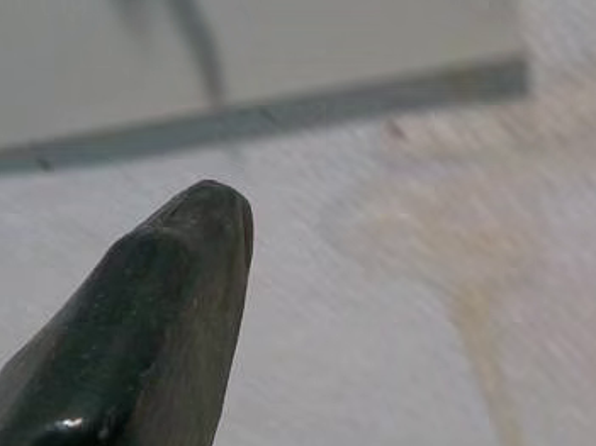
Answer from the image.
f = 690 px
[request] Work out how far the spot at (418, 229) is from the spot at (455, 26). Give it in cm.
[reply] 5.7 centimeters
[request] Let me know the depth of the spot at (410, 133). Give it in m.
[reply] 0.162 meters
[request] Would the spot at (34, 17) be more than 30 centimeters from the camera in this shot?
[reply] no
